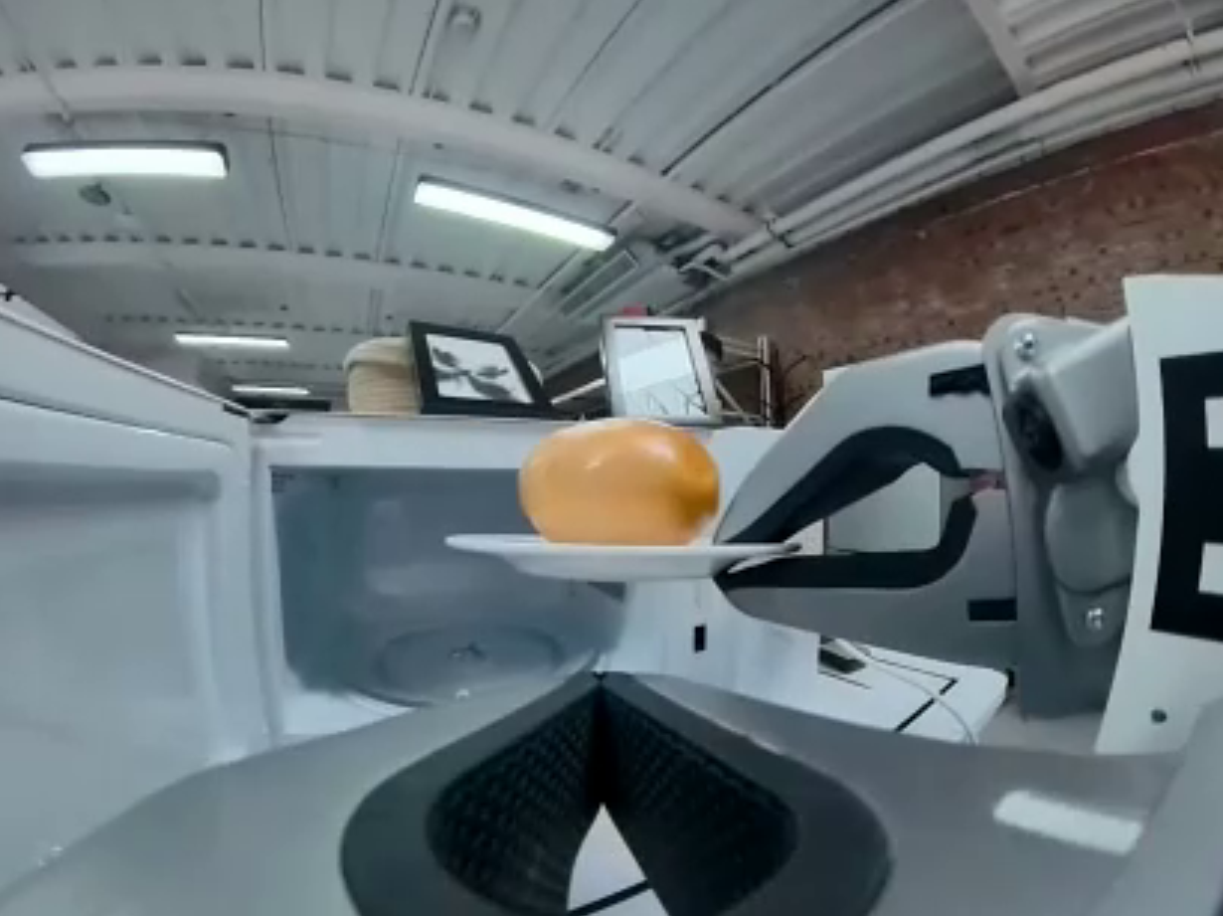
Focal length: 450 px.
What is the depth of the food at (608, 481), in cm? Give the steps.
True size ≈ 8.1 cm
Edges: (520, 481), (717, 481)
Apparent size = 717 - 520 = 197 px
Depth = focal length · true size / apparent size = 450 · 8.1 / 197 = 18.5 cm
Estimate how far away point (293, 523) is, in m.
0.347
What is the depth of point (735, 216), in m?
2.775
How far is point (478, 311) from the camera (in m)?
4.066
